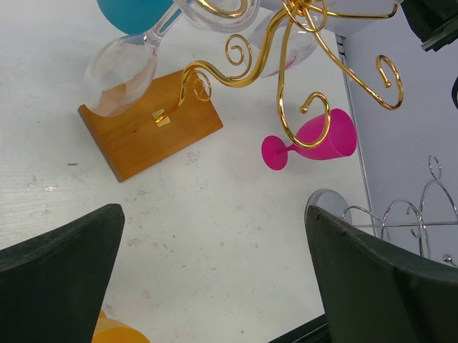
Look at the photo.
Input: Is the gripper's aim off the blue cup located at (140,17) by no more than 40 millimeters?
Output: No
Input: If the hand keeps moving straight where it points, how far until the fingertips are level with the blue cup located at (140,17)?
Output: 223 millimeters along the approach axis.
